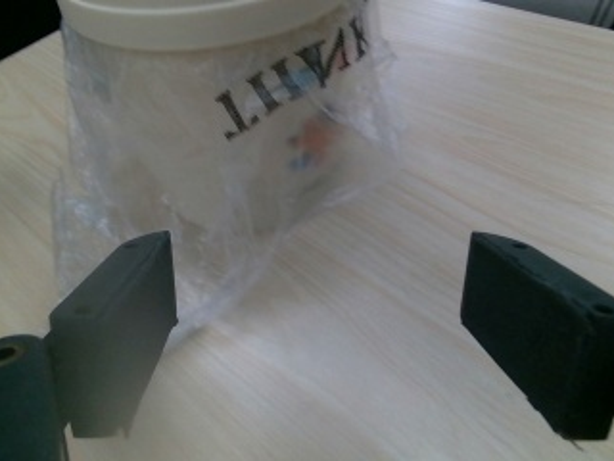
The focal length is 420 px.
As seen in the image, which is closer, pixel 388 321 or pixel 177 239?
pixel 388 321

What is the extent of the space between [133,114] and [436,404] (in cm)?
18.5

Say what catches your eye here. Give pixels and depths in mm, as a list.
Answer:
- bin (259, 106): 160 mm

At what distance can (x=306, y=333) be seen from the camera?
21.0 cm

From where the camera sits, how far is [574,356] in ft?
0.236

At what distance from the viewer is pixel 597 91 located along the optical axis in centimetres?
30.6

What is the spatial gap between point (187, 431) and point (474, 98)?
0.285m

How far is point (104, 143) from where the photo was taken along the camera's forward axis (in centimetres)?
20.2

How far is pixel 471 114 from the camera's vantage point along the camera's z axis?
0.300 m

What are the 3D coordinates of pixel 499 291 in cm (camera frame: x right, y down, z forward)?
(4.0, 1.3, 9.0)

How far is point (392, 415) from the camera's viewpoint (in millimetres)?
185

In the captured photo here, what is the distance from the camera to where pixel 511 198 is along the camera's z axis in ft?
0.831

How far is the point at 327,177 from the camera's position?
0.242 metres

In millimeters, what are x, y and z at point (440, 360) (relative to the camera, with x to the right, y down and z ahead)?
(62, 61, 199)

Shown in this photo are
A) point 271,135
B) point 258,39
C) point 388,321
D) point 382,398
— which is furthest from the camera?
point 388,321

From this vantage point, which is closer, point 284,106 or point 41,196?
point 284,106

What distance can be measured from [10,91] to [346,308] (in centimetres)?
36.0

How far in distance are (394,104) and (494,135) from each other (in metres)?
0.072
